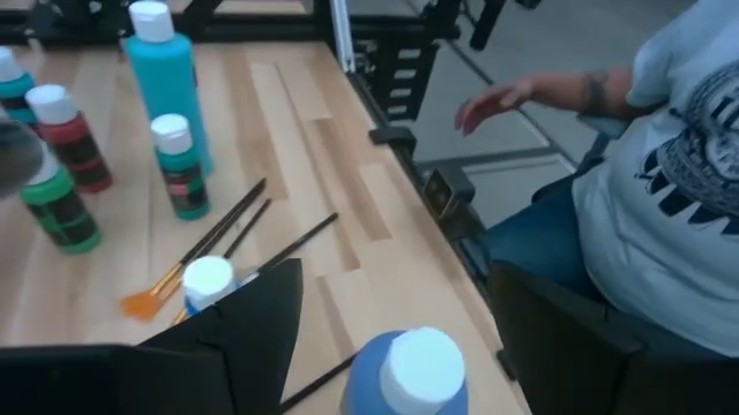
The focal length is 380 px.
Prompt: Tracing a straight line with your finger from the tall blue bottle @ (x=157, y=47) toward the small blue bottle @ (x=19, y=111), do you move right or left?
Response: left

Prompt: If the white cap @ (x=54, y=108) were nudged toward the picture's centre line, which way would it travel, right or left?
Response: right

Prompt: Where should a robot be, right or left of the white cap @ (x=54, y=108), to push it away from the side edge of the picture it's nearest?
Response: left

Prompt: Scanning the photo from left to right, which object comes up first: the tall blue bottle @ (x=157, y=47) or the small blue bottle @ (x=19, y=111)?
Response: the small blue bottle

